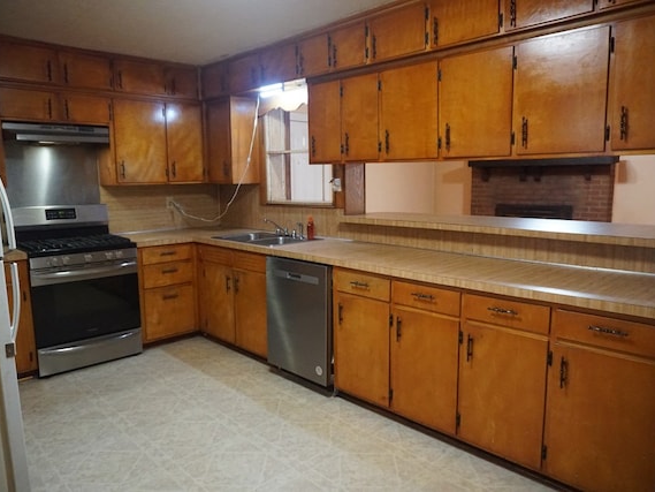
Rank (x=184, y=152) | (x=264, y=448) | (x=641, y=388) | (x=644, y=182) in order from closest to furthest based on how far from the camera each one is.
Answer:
1. (x=641, y=388)
2. (x=264, y=448)
3. (x=184, y=152)
4. (x=644, y=182)

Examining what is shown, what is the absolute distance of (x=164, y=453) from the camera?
263 cm

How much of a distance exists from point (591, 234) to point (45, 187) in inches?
161

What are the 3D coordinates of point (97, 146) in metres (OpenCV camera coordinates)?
(-2.05, -0.88, 4.32)

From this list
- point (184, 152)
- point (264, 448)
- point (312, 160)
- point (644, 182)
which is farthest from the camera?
point (644, 182)

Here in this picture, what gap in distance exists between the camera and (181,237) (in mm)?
4319

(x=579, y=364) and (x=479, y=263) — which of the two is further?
(x=479, y=263)

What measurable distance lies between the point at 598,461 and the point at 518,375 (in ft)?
1.49

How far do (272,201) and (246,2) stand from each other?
1958 mm

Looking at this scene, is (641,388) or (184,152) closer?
(641,388)

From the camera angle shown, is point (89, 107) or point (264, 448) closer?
point (264, 448)

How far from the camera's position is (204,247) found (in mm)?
4310

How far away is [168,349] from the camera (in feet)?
13.9

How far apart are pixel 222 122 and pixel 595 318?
11.7 ft

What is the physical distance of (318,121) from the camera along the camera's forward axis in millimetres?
3658

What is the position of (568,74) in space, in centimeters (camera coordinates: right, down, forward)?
(118, -84, 240)

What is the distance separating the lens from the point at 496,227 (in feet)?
9.39

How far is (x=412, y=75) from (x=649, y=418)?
7.17ft

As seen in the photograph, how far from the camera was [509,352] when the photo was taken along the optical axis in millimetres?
2336

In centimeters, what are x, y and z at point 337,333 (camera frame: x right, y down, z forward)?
(7, 57, 317)

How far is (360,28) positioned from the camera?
3236mm

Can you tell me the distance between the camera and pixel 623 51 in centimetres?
224

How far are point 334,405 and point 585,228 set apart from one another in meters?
1.83
